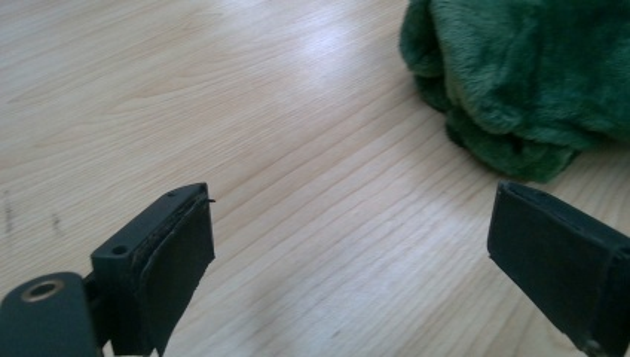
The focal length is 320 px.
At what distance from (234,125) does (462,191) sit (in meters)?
0.127

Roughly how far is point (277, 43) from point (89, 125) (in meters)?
0.131

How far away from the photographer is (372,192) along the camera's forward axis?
15.5 centimetres

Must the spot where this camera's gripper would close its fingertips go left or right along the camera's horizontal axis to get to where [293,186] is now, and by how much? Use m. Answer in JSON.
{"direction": "left", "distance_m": 0.020}

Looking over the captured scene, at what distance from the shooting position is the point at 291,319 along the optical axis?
0.128m

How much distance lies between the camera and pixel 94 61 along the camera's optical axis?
0.233m

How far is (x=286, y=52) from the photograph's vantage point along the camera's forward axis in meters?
0.219

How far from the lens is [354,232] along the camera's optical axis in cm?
14.5

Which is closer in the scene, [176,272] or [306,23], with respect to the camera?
[176,272]

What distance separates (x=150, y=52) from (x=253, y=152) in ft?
0.426

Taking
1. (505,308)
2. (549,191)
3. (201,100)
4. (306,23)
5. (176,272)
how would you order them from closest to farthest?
1. (176,272)
2. (505,308)
3. (549,191)
4. (201,100)
5. (306,23)

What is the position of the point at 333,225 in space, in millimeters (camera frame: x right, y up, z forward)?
(8, -21, 148)

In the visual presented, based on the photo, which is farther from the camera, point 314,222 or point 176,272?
point 314,222

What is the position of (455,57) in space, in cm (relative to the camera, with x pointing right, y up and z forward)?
(5.9, 5.1, 13.5)

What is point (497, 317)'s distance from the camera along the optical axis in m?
0.121

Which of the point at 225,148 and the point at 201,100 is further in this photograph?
the point at 201,100

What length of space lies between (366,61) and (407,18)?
54mm

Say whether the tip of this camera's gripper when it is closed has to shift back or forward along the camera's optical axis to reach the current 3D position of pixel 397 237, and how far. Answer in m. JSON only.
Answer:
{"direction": "forward", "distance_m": 0.029}

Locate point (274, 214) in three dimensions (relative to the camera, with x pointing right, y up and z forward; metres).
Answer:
(-0.020, -0.017, 0.153)

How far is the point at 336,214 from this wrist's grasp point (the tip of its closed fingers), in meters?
0.038

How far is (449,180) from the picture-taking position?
0.509 feet

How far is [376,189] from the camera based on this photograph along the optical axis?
0.156 meters

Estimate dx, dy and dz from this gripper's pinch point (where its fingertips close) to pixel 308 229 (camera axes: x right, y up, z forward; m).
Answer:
(-0.013, -0.016, 0.034)

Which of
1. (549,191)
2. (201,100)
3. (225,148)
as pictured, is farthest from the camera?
(201,100)

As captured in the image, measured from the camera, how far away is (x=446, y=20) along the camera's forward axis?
135 millimetres

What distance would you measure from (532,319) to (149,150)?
0.198m

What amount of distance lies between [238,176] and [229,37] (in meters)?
0.125
